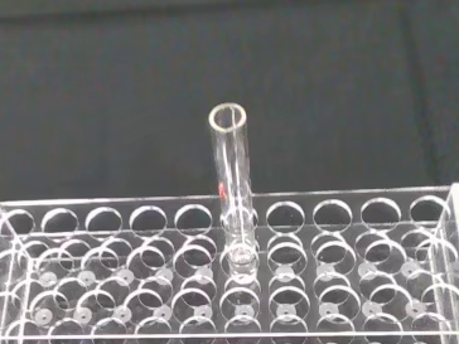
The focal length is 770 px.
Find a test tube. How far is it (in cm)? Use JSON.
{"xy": [226, 119], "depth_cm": 34.5}
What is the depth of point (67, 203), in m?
0.438
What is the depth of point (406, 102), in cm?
50.9
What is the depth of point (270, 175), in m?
0.493
